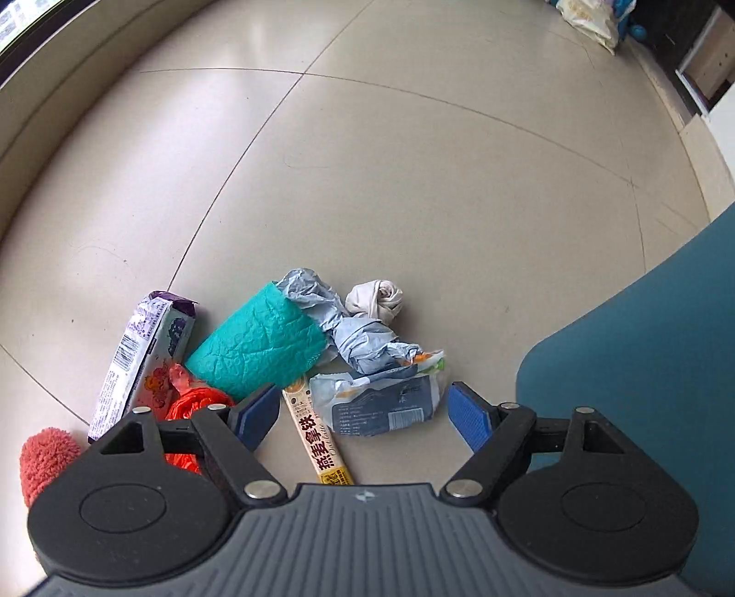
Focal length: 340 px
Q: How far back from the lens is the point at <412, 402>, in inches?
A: Depth: 11.7 inches.
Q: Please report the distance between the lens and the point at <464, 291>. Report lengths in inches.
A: 14.0 inches from the camera.
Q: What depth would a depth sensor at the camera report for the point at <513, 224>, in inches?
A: Maybe 15.3 inches.
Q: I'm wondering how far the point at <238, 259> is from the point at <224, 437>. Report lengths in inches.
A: Somewhere around 12.0 inches.
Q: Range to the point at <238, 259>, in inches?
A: Maybe 14.0 inches.
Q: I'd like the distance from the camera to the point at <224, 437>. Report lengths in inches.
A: Somewhere near 3.1 inches.
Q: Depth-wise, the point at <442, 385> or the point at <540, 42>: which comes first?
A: Pretty sure it's the point at <442, 385>.
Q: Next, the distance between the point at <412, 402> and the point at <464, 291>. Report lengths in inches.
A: About 5.2 inches apart.
